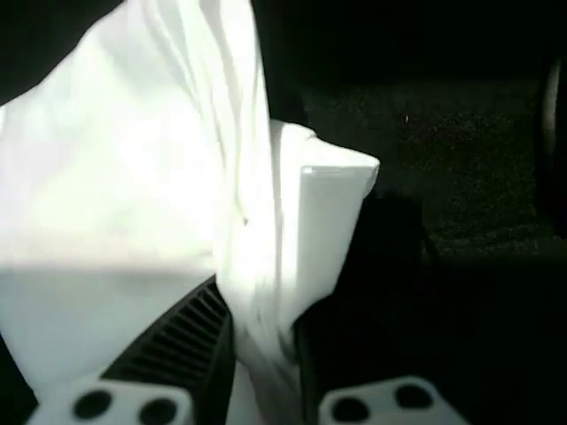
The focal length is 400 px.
The distance of the spot at pixel (374, 93) from the white shirt @ (134, 177) is about 0.094 m.
Seen from the camera, the white shirt @ (134, 177) lies at a depth of 0.142 m.
Relative to the camera, the spot at pixel (374, 93) sits at a depth of 0.153 m.
From the viewpoint of this photo, the spot at pixel (43, 311) is 0.154 m away.
Looking at the spot at pixel (477, 247) and the spot at pixel (76, 97), what sits nearer the lens is the spot at pixel (76, 97).
